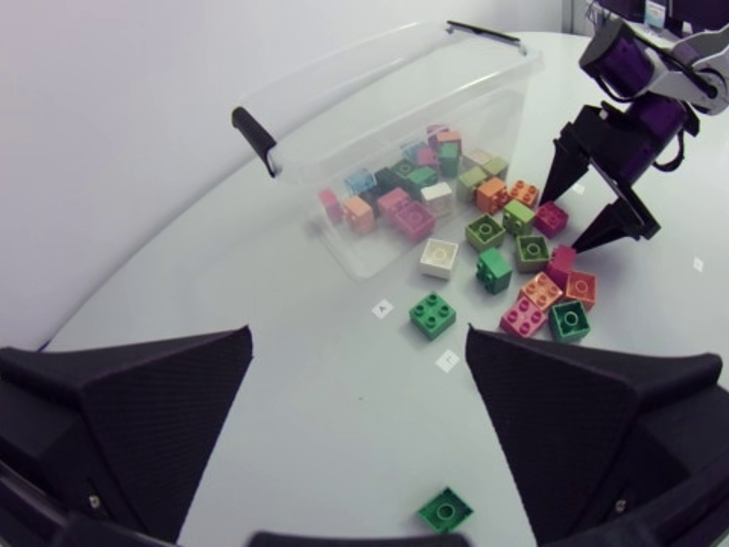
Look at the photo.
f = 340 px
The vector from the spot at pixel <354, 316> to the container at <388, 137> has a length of 18.6 cm.
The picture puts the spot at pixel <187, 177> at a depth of 50.0 cm.
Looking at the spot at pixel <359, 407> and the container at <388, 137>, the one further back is the spot at pixel <359, 407>.
